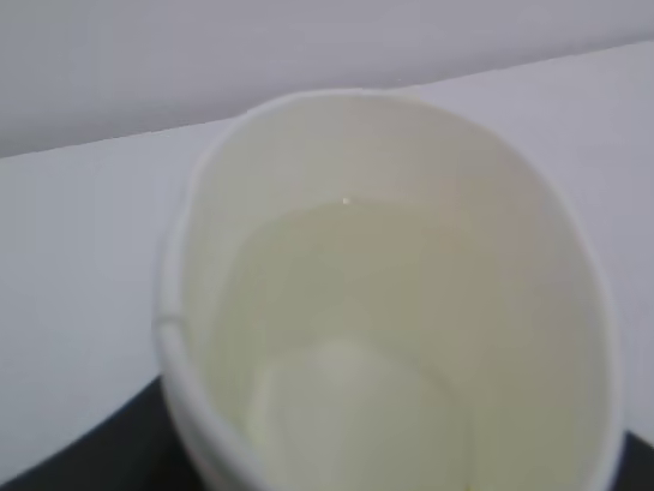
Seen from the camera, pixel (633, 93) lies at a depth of 39 centimeters.
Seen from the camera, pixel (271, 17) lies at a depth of 35 centimeters.
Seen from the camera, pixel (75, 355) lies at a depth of 21 centimeters.
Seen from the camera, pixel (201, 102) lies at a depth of 37 centimeters.
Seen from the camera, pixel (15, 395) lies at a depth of 20 centimeters.
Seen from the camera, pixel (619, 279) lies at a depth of 24 centimeters.
